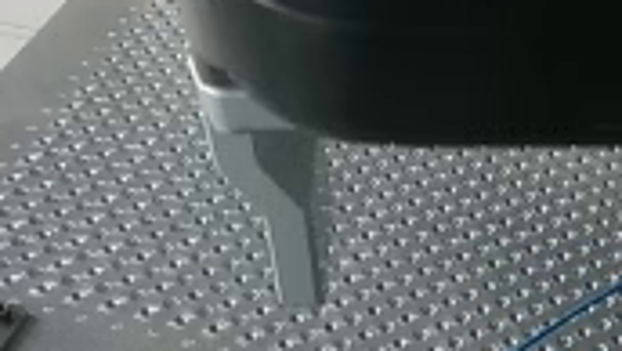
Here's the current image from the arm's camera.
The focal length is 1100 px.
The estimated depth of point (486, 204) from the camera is 0.700 metres.
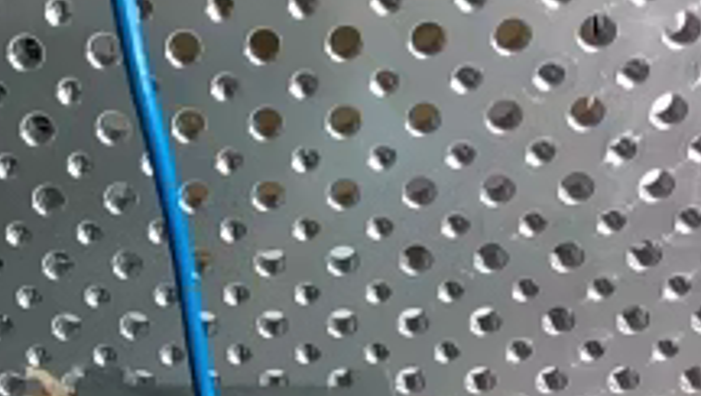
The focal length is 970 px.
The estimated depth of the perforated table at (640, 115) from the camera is 0.249 metres.
